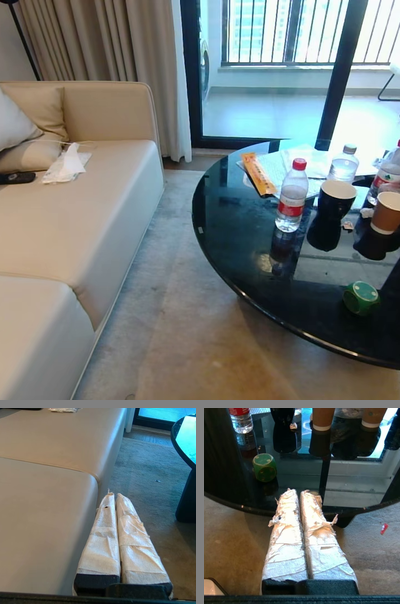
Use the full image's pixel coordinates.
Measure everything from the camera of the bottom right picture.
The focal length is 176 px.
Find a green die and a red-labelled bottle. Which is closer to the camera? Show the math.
Green die: at (264, 467), depth ~ 39.9 cm
Red-labelled bottle: at (240, 419), depth ~ 55.4 cm
Compare the depths: 39.9 < 55.4
Answer: green die
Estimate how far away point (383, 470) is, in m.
0.444
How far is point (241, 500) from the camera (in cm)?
40.2
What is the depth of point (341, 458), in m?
0.487
